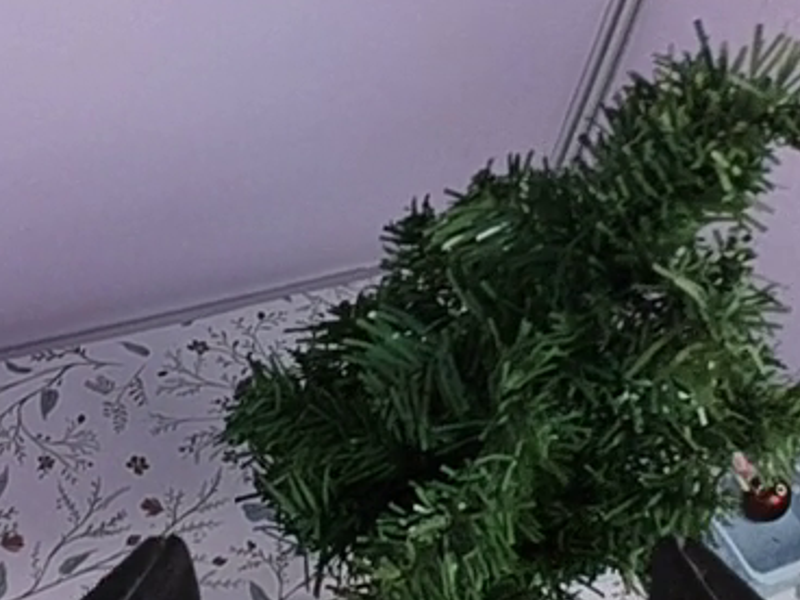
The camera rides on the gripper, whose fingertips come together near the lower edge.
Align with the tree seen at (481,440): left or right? right
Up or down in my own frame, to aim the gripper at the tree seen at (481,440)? down
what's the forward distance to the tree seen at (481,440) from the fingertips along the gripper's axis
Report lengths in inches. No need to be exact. 4 in
